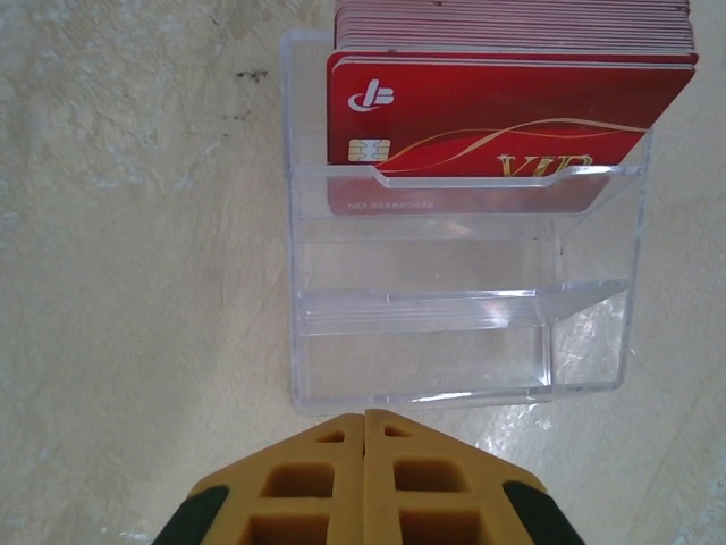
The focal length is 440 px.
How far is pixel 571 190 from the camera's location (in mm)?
133

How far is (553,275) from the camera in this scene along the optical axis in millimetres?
183

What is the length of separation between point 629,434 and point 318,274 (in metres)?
0.15

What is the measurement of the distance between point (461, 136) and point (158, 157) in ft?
0.38

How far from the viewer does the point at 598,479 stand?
186 millimetres

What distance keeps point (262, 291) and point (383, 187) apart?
2.81 inches

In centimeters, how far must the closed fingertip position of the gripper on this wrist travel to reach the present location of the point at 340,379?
8.2

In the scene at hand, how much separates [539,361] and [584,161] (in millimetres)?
89

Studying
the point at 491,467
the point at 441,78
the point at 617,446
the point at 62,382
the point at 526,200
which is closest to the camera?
the point at 491,467

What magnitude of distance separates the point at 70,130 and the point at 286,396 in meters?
0.13

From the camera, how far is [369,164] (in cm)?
12.2

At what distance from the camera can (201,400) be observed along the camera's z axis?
170mm

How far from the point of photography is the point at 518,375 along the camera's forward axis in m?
0.18

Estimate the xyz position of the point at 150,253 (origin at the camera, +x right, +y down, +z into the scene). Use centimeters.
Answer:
(-7.9, -0.6, 16.8)

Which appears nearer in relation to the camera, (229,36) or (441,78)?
(441,78)

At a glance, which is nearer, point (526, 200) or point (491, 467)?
point (491, 467)

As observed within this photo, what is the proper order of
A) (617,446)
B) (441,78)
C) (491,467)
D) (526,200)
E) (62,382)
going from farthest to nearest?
1. (617,446)
2. (62,382)
3. (526,200)
4. (441,78)
5. (491,467)

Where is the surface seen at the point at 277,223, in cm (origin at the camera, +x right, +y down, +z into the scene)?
(-3.2, -1.8, 17.2)

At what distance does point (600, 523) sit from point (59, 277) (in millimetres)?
241

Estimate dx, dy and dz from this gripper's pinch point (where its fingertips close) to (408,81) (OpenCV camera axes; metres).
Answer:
(0.011, -0.077, 0.006)

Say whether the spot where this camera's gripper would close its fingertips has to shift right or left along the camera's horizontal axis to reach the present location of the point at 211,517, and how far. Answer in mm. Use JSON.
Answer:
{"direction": "left", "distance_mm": 20}

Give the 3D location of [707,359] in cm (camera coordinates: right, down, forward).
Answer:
(15.2, 3.9, 19.0)

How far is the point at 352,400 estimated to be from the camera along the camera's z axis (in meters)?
0.18

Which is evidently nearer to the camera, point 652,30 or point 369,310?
point 652,30

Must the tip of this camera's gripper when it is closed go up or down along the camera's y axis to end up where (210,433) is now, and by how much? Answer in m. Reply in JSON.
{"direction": "down", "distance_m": 0.029}

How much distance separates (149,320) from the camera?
0.17 meters

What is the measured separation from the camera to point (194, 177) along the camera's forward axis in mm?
169
